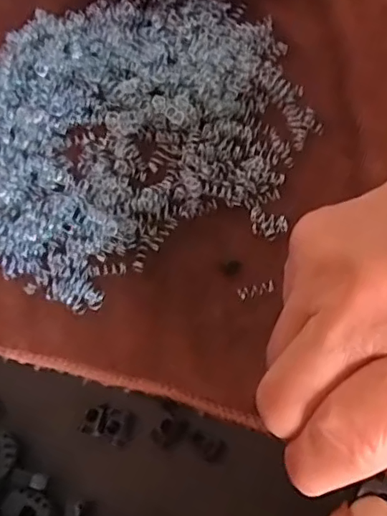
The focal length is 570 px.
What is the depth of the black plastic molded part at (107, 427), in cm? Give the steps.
Opposite edges: (84, 413), (133, 433)
True size ≈ 2.3 cm
Size in the image = √((133 − 84)² + (433 − 413)²) = 53 px
Distance = focal length × true size / size in the image = 570 × 2.3 / 53 = 24.7 cm
